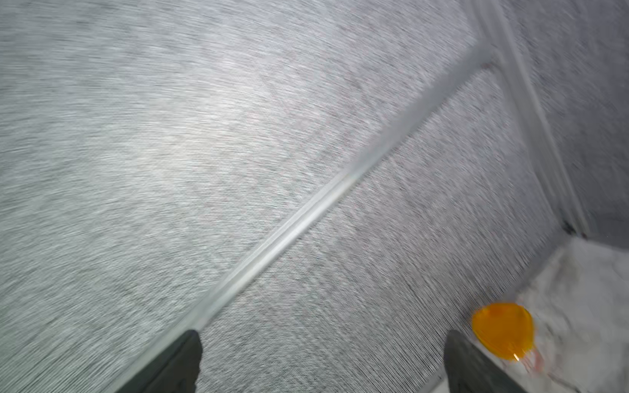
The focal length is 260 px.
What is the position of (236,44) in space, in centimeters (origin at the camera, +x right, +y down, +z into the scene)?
(-11.9, -22.0, 39.4)

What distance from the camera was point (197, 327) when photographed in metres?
0.44

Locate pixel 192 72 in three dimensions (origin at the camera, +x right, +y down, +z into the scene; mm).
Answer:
(-184, -174, 385)

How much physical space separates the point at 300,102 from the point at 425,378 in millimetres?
592

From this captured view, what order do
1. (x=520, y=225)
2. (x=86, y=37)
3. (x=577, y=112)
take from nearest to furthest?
(x=86, y=37)
(x=577, y=112)
(x=520, y=225)

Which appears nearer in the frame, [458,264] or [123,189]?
[123,189]

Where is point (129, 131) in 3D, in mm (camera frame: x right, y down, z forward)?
(-273, -90, 378)

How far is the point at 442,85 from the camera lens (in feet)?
1.61

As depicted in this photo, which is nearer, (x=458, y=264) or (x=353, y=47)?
(x=353, y=47)

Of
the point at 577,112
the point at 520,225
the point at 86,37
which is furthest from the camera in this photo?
the point at 520,225

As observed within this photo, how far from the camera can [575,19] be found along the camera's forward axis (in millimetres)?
398

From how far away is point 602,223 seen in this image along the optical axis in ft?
1.82

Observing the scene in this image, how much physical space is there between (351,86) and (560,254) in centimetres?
57.1

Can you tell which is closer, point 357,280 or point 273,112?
point 273,112

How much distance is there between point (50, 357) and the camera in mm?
387

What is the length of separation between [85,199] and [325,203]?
1.211 ft

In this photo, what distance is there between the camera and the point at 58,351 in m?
0.39

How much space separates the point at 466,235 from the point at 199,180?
0.56 meters

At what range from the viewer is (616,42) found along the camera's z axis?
380 mm

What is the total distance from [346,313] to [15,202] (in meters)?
0.55

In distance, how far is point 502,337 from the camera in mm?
427

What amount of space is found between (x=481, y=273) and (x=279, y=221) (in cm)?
48.6

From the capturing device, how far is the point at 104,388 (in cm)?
40.5
